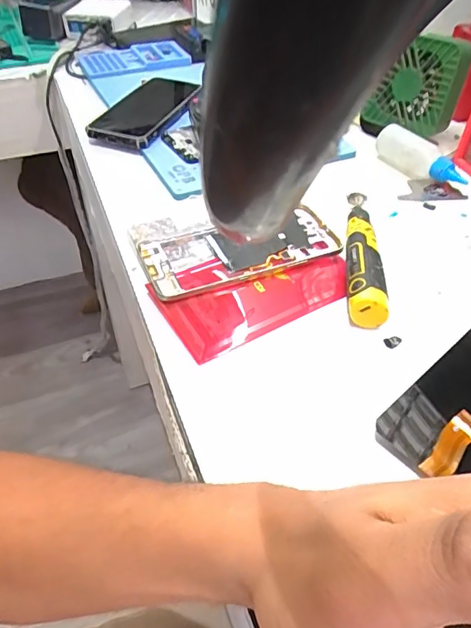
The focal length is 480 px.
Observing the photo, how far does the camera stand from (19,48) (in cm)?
71.5

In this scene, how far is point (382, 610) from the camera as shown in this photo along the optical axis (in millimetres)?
113

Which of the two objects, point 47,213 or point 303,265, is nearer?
point 303,265

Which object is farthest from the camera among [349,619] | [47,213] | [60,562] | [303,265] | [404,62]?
[47,213]

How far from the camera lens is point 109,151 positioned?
553 mm

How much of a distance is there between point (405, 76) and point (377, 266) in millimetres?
265

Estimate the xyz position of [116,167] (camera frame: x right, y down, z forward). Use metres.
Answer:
(-0.140, -0.171, 0.563)

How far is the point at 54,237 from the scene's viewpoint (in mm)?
1372

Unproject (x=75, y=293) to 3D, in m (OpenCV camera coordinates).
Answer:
(-0.499, -0.064, 1.501)

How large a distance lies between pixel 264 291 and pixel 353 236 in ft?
0.303

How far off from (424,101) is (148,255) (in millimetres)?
353

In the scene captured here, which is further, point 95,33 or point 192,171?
point 95,33

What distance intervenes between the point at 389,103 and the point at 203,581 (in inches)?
20.65

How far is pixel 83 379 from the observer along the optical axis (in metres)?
1.308

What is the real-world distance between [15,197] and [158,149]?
0.867m

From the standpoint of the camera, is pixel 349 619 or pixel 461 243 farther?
pixel 461 243

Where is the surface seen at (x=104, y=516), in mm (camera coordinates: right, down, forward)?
(-58, 89, 212)

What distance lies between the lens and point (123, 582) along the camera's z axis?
212 millimetres

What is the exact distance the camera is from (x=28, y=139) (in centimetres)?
74.5

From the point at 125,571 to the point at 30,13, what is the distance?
82.0 centimetres

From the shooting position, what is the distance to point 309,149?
2.39 inches

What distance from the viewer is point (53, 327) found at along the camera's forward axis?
1379mm

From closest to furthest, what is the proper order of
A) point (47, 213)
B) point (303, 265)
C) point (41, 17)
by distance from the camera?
point (303, 265) → point (41, 17) → point (47, 213)
